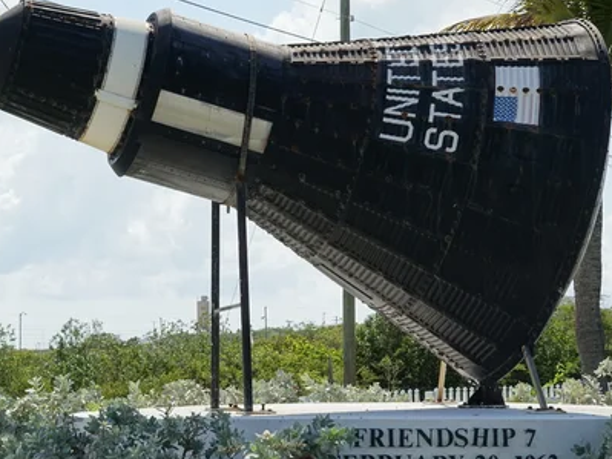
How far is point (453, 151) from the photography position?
22.6ft

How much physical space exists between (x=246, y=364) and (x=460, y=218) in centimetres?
153

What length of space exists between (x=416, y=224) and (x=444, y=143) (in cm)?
50

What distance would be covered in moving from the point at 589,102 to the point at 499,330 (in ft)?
4.91

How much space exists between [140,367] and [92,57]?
13398 millimetres

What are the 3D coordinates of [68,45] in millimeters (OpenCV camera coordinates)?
(-1287, -996, 6391)

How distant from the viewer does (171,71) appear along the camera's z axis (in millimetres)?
6524

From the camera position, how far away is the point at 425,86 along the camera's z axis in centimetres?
686

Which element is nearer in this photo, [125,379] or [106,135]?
[106,135]

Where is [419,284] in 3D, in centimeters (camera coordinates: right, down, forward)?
(68, 33, 711)

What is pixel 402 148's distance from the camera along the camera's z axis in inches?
268

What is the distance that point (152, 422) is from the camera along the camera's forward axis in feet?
20.0

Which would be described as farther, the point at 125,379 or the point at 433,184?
the point at 125,379

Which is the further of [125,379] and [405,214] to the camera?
[125,379]

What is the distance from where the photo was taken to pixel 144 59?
647 centimetres

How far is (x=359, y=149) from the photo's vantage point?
674 centimetres

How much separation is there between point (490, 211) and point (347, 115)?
1.06 metres

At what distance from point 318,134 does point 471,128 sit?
927 millimetres

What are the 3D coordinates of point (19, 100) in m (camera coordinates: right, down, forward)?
(-1.57, -0.71, 6.47)

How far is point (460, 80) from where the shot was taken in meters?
6.97

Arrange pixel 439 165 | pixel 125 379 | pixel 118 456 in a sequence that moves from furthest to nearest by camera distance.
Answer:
pixel 125 379 > pixel 439 165 > pixel 118 456

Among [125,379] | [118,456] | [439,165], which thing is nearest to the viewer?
[118,456]

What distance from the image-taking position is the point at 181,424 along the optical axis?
19.9 ft
